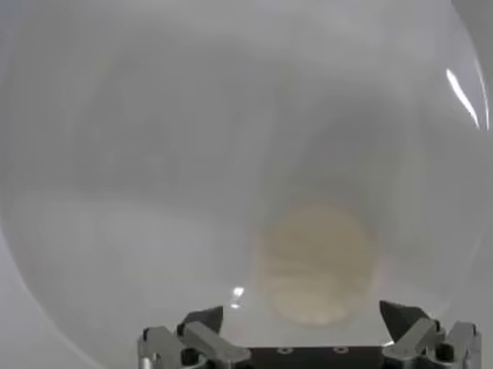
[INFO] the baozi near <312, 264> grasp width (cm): 8
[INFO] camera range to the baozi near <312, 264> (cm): 27
